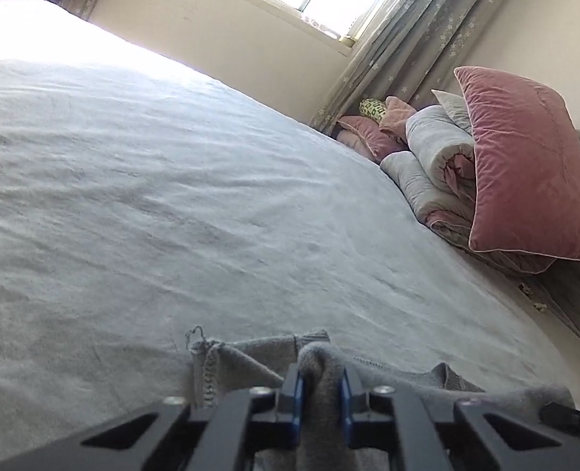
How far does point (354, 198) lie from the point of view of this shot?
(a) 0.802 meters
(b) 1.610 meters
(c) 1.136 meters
a

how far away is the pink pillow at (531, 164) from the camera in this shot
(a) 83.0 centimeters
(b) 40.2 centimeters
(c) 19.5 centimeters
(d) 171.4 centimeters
a

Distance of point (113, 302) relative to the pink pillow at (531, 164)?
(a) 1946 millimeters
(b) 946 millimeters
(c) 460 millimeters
b

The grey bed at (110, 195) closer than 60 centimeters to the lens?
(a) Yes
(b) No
a

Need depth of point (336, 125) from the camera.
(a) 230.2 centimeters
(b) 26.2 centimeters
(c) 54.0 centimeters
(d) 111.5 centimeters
a

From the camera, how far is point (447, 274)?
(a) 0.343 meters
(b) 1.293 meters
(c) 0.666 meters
c

